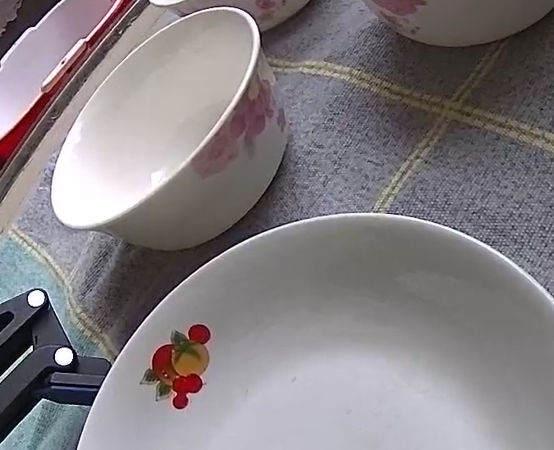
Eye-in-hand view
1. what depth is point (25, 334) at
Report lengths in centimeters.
About 21.8 cm
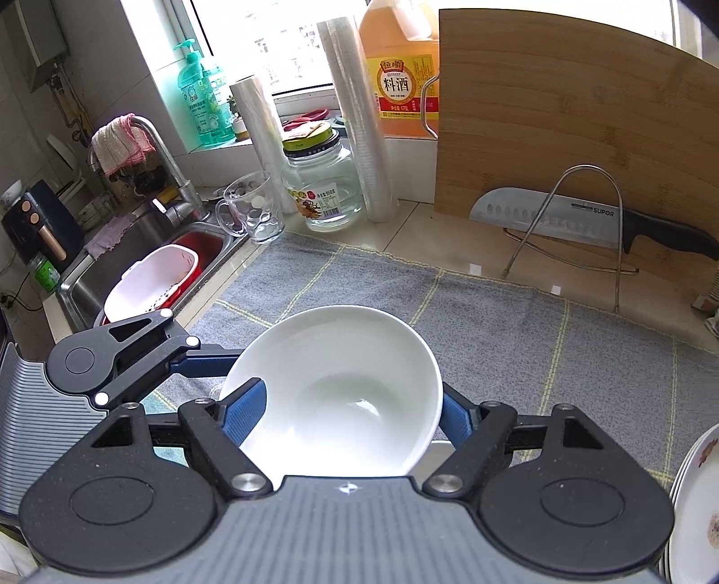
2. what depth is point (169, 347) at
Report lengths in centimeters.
About 15.7 cm
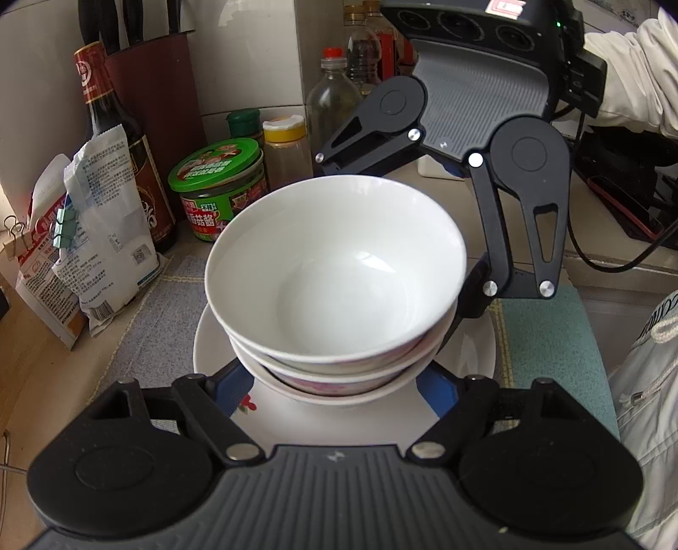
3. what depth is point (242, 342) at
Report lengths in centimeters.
About 9.9 cm
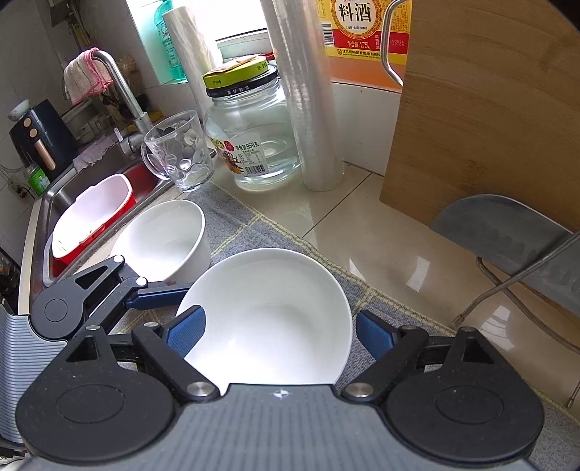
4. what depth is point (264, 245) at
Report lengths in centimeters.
About 25.8 cm
